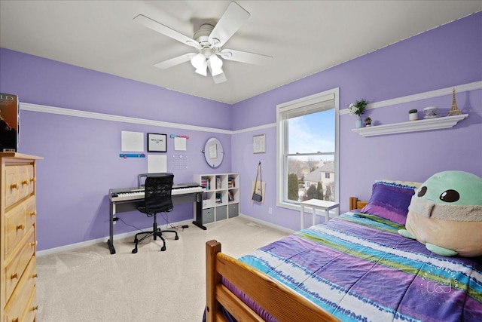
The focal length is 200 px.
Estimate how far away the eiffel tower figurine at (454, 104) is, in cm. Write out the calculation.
Edge pixels: (454, 88), (449, 116)
Physical size: about 28.3 cm
Size in the image = sqrt((454 - 449)^2 + (116 - 88)^2) = 28 px
Depth = focal length * physical size / size in the image = 200 * 28.3 / 28 = 202.1 cm
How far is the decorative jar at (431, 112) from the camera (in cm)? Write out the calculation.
Edge pixels: (423, 112), (438, 112)
Physical size: about 15.2 cm
Size in the image = 438 - 423 = 15 px
Depth = focal length * physical size / size in the image = 200 * 15.2 / 15 = 202.7 cm
